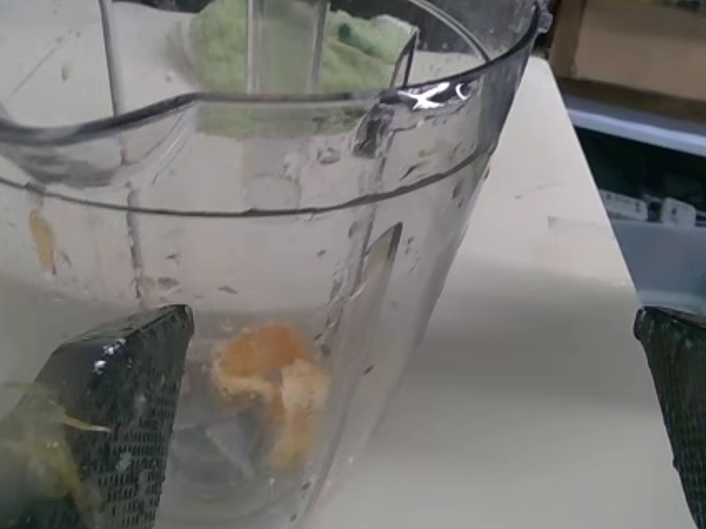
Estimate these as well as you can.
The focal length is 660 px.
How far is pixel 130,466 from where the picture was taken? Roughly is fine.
7 centimetres
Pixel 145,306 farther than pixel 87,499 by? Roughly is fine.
4 centimetres
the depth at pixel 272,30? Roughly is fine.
18 centimetres
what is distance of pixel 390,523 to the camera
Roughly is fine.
22 centimetres
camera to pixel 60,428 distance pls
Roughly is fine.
6 centimetres
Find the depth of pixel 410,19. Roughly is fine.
17 centimetres
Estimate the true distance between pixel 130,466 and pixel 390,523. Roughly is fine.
17 centimetres
